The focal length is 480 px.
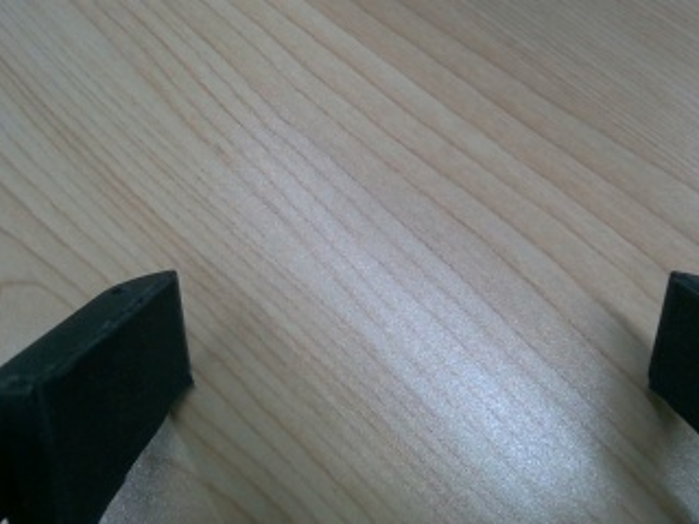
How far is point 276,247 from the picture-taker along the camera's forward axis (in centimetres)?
11.2

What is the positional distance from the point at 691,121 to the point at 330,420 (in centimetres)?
12.1

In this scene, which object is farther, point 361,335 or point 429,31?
point 429,31

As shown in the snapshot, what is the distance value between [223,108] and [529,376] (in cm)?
10.3

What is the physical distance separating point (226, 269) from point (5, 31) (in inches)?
4.32

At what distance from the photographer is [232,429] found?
0.095 m

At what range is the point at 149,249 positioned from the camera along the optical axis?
0.113 m

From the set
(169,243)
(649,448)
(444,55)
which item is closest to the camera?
(649,448)

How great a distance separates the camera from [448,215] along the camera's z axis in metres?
0.113

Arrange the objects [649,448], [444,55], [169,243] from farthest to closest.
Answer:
[444,55] > [169,243] > [649,448]

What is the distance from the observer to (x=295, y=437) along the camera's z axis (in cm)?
9.4

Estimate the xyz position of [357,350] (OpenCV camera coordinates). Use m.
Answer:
(0.002, 0.019, 0.101)

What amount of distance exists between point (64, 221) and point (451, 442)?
4.02 inches

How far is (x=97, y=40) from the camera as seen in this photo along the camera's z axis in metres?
0.144

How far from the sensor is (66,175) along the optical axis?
0.403 ft

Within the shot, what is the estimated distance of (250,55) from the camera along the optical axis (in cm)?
13.9

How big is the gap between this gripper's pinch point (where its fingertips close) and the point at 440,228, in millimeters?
16

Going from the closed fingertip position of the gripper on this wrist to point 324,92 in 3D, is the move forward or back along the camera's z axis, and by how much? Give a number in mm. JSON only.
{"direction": "forward", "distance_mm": 20}

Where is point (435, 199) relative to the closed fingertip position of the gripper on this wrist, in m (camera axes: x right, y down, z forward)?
(0.006, -0.022, 0.004)

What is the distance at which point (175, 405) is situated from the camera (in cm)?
9.8

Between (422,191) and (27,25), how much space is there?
0.432ft

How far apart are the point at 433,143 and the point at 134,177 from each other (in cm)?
7.6

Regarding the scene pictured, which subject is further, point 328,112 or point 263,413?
point 328,112

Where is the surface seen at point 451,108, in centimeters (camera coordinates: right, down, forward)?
(2.8, -4.2, 12.7)

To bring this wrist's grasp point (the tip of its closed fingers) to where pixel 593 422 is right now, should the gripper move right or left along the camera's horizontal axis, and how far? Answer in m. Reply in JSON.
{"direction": "right", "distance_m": 0.034}

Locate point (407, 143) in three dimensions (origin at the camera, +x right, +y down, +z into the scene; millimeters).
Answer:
(15, -31, 123)

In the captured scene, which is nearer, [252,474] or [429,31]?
[252,474]
